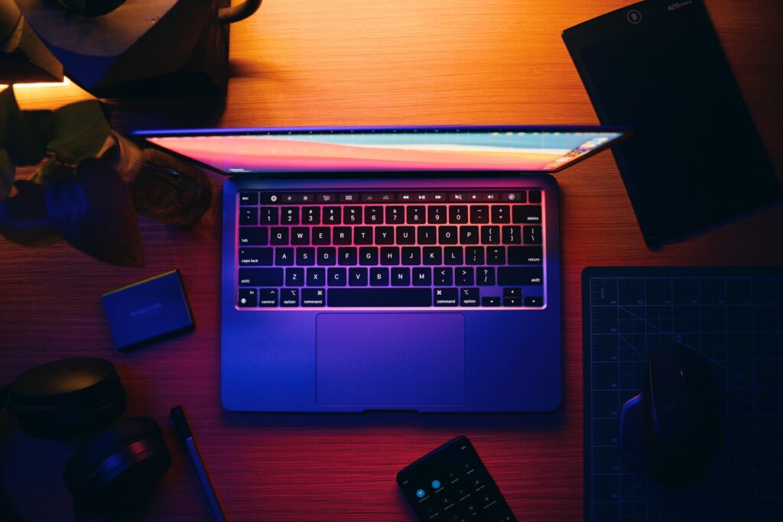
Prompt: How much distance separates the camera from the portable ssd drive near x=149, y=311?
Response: 49.7 cm

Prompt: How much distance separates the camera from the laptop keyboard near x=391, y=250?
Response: 48.6 cm

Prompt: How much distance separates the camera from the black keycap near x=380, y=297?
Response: 48.6 cm

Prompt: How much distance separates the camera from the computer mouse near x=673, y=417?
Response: 45.3 cm

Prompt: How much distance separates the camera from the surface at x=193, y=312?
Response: 50.1 cm

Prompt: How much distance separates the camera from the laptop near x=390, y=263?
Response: 48.6 cm

